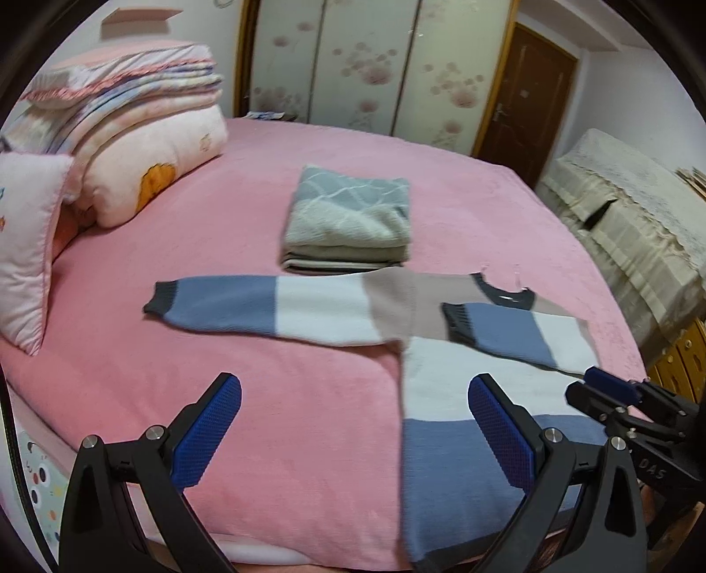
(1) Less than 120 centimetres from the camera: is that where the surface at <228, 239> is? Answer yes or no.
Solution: Yes.
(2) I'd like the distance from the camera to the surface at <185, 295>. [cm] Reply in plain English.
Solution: The distance between the lens and the surface at <185, 295> is 37.4 centimetres.
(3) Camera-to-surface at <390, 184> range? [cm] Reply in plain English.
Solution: The surface at <390, 184> sits 53.5 centimetres from the camera.
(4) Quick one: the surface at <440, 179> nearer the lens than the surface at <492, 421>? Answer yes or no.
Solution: No.
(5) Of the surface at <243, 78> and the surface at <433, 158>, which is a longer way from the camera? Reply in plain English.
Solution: Ranking the surface at <243, 78> and the surface at <433, 158> by depth, the farther comes out as the surface at <243, 78>.
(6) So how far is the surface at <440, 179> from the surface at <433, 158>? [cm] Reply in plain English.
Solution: The segment joining the surface at <440, 179> and the surface at <433, 158> has a length of 35.5 centimetres.
